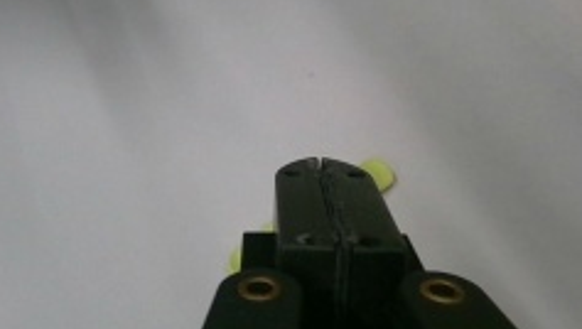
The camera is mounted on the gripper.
In the real scene, the spot at pixel 20,200 and the spot at pixel 60,23 are separated by 99 mm, point to point.
The distance between the lens and the spot at pixel 20,200 is 218 mm.
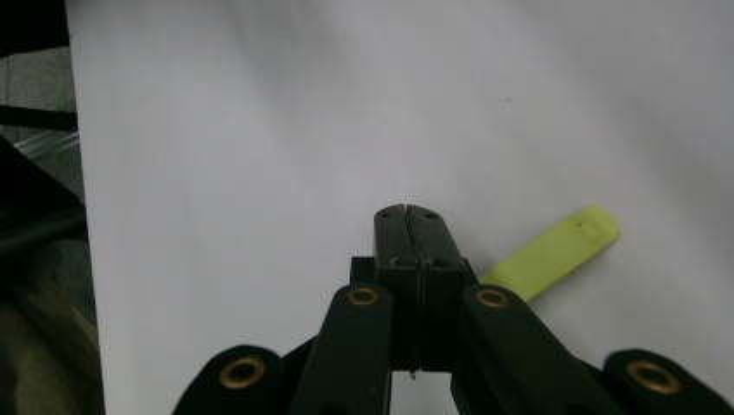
In the real scene, the strip at 556,251 and the spot at pixel 284,298 are separated by 87 mm, point to point.
The distance between the lens and the strip at 556,251 is 107 mm.
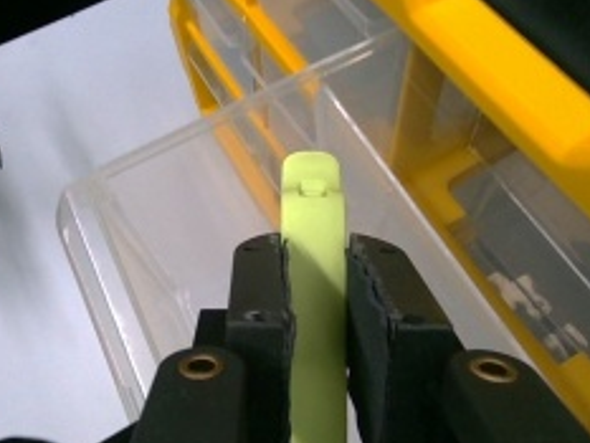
In the real scene, the spot at pixel 434,110 and the spot at pixel 74,373 are separated by 341 mm, point to point.
The distance between the lens and the spot at pixel 527,380 is 69 mm.
